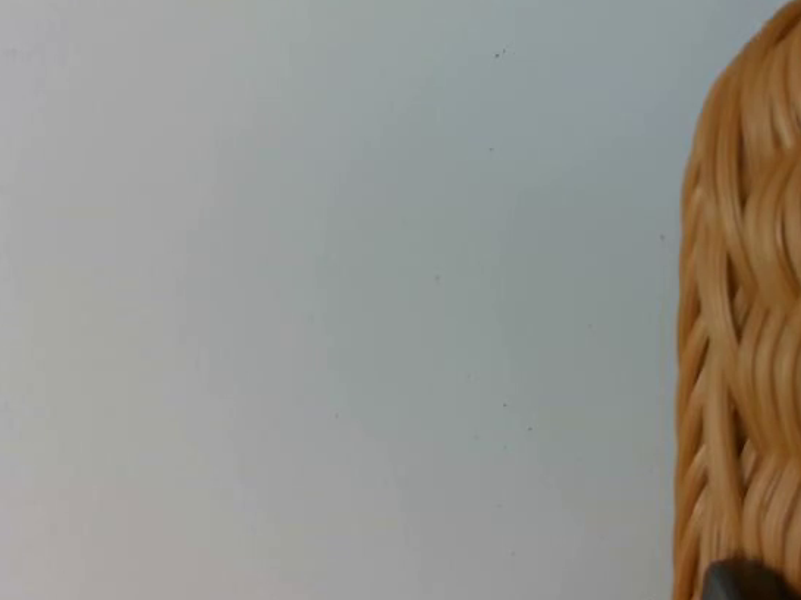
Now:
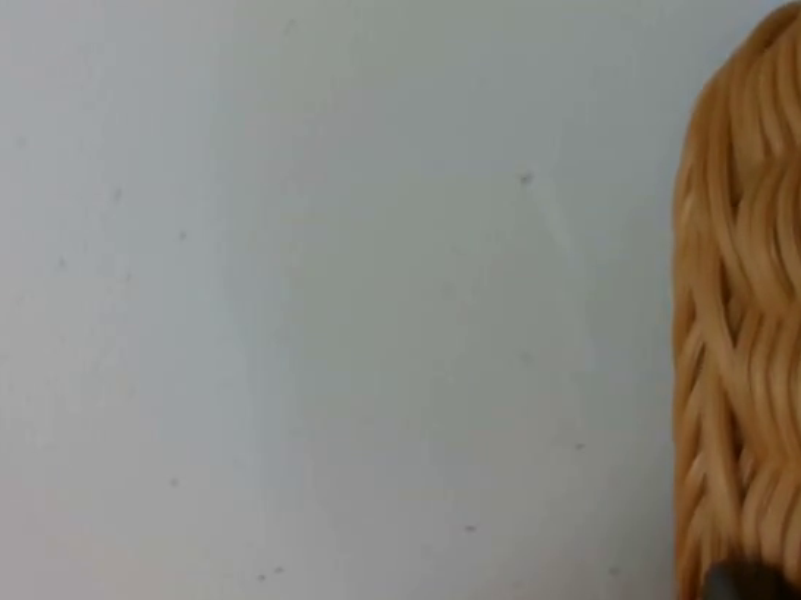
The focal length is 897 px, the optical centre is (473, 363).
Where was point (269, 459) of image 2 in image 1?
[559, 552]
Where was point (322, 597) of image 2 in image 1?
out of view
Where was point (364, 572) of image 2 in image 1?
out of view
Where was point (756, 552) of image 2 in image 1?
moved
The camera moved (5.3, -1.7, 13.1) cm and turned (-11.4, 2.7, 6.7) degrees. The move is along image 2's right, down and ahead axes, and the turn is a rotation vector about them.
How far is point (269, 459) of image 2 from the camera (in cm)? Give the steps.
Same point in image 1: (559, 552)
Lens distortion: small
Without the rotation = (559, 552) rotated by (11.4, -2.7, -6.7) degrees = (526, 362)
Parallax in x = 526 − 269 = 257 px
Pixels from centre = 526 − 473 = 53 px
Depth = (focal length × move right − pixels from centre × move ahead) ÷ parallax = (897 × 5.3 − 53 × 13.1) ÷ 257 = (4754.1 − 694.3) ÷ 257 = 4059.8 ÷ 257 = 15.8 cm
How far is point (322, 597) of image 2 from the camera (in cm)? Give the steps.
Same point in image 1: out of view, so can't triangulate
Depth ≈ 15.8 cm
